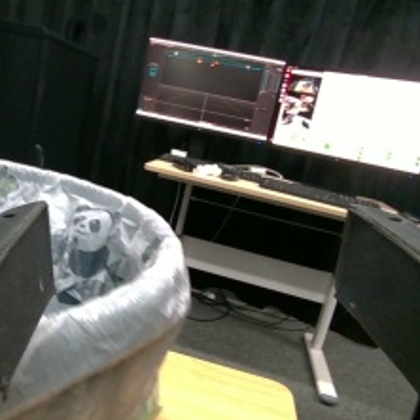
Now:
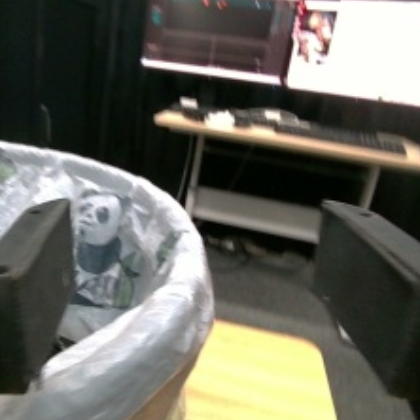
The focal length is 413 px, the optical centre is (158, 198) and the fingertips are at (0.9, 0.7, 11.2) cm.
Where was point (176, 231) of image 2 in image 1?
[160, 236]
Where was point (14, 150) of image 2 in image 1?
[17, 168]
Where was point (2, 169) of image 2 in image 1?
[5, 184]
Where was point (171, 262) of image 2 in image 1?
[154, 257]
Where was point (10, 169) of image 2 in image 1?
[12, 184]
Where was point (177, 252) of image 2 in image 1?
[160, 249]
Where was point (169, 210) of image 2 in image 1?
[154, 222]
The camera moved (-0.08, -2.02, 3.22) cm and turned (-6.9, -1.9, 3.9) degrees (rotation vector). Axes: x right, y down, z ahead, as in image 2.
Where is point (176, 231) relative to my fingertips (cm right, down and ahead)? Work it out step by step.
In image 1: (160, 236)
Lens distortion: small
Corrected for the turn = (160, 236) rotated by (6.9, 1.9, -3.9) degrees = (175, 186)
Parallax in y = 186 - 231 = -45 px
Pixels from centre = 186 - 198 = -12 px
Depth = (focal length * move down - pixels from centre * move ahead) / parallax = (413 * (-2.02) - (-12) * 3.22) / (-45) = (-834.26 - (-38.64)) / (-45) = -795.62 / (-45) = 17.7 cm
Right of the camera = (x - centre x) * depth / focal length = (176 - 158) * 17.7 / 413 = 0.8 cm
Down from the camera = (y - centre y) * depth / focal length = (231 - 198) * 17.7 / 413 = 1.4 cm
Offset = (right, down, depth) - fingertips = (0.8, 1.4, 17.7) - (0.9, 0.7, 11.2) = (-0.1, 0.7, 6.5) cm
Between the fingers? no
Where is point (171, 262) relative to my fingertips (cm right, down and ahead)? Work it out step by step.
In image 1: (154, 257)
Lens distortion: small
Corrected for the turn = (154, 257) rotated by (6.9, 1.9, -3.9) degrees = (170, 207)
Parallax in y = 207 - 262 = -55 px
Pixels from centre = 207 - 198 = 9 px
Depth = (focal length * move down - pixels from centre * move ahead) / parallax = (413 * (-2.02) - 9 * 3.22) / (-55) = (-834.26 - 28.98) / (-55) = -863.24 / (-55) = 15.7 cm
Right of the camera = (x - centre x) * depth / focal length = (171 - 158) * 15.7 / 413 = 0.5 cm
Down from the camera = (y - centre y) * depth / focal length = (262 - 198) * 15.7 / 413 = 2.4 cm
Offset = (right, down, depth) - fingertips = (0.5, 2.4, 15.7) - (0.9, 0.7, 11.2) = (-0.4, 1.7, 4.5) cm
Between the fingers? no
